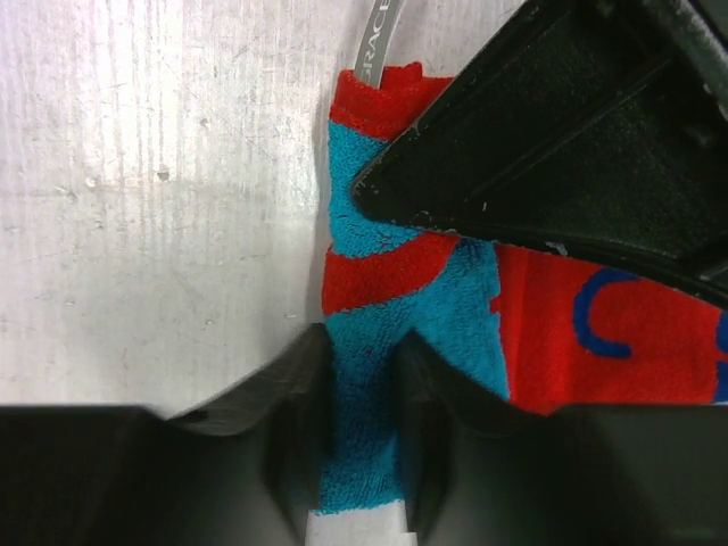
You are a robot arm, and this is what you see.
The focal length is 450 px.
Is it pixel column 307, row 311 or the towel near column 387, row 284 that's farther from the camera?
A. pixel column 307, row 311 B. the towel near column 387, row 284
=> A.
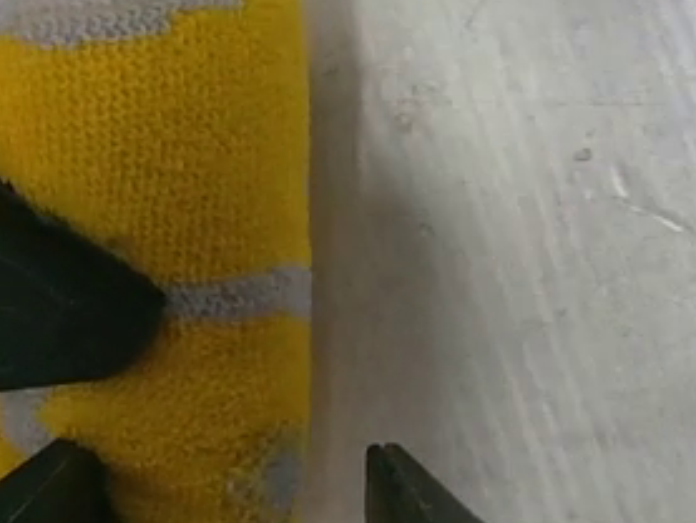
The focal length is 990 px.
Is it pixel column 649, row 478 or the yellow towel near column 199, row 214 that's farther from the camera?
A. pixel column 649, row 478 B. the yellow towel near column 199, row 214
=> A.
